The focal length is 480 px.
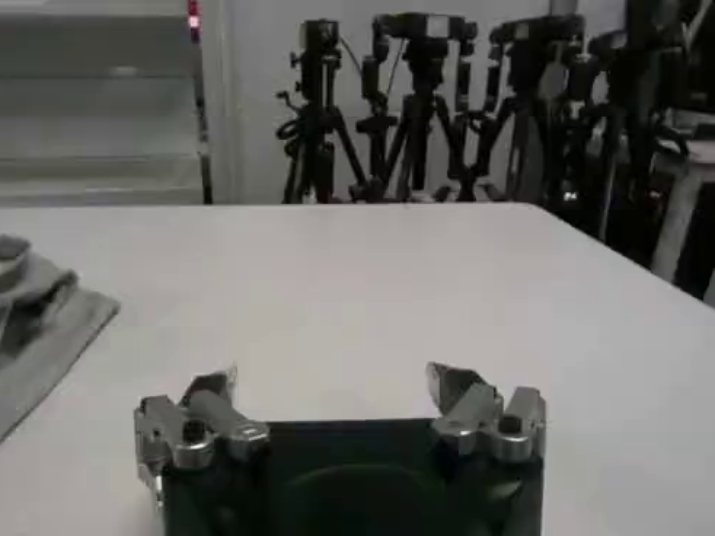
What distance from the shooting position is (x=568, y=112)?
46.42 inches

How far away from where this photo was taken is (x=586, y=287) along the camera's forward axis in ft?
1.43

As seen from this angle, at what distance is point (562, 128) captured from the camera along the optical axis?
1.18 m

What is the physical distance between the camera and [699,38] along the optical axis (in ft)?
4.48

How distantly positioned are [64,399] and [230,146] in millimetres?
1271

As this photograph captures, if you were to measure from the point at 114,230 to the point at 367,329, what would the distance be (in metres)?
0.36

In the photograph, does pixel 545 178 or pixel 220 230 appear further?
pixel 545 178

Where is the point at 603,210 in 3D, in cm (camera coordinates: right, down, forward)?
(62.7, -14.6, 127.6)

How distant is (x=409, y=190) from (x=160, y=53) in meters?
0.74

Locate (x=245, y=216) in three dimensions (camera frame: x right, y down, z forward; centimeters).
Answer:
(-14.5, -6.6, 61.3)

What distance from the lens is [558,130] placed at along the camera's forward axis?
1.18m

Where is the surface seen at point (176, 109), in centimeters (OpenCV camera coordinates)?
(-48.9, -42.6, 127.6)

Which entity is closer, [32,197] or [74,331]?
[74,331]

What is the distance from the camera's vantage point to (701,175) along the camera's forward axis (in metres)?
1.20

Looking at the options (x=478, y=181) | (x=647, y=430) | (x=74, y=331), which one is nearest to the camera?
(x=647, y=430)

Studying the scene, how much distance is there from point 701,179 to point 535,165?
0.39m

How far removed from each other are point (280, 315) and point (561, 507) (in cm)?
22.7

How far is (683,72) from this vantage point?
1.17m

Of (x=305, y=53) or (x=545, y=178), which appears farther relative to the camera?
(x=545, y=178)

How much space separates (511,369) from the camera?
0.31 metres

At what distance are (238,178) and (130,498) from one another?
53.94 inches

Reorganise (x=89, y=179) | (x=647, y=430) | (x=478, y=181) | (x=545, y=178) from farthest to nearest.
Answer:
(x=478, y=181) > (x=545, y=178) > (x=89, y=179) > (x=647, y=430)

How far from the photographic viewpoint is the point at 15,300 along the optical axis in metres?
0.30
